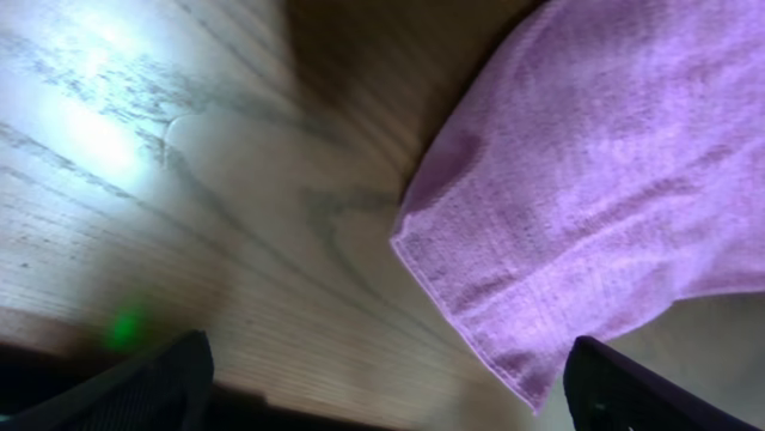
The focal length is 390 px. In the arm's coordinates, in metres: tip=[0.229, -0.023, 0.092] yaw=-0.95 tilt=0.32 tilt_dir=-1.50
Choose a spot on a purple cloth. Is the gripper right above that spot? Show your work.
Purple cloth: pixel (582, 214)
Spot straight below the gripper: (322, 157)
Gap right in the image ≈ 0.159 m
Gap up in the image ≈ -0.057 m
Image right, in the arm's axes = (cos(yaw), sin(yaw)) = (cos(-0.95), sin(-0.95)) = (0.582, -0.813)
Image up, in the arm's axes = (-sin(yaw), cos(yaw)) = (0.813, 0.582)
Move = gap right × image right + gap up × image up = 0.159 × (0.582, -0.813) + (-0.057) × (0.813, 0.582) = (0.046, -0.162) m
Target = tip + move = (0.229, -0.023) + (0.046, -0.162) = (0.275, -0.185) m
Length of the move = √(0.046² + (-0.162)²) = 0.168 m
Lined up (within 0.02 m)? 0.168 ≥ 0.02, so no
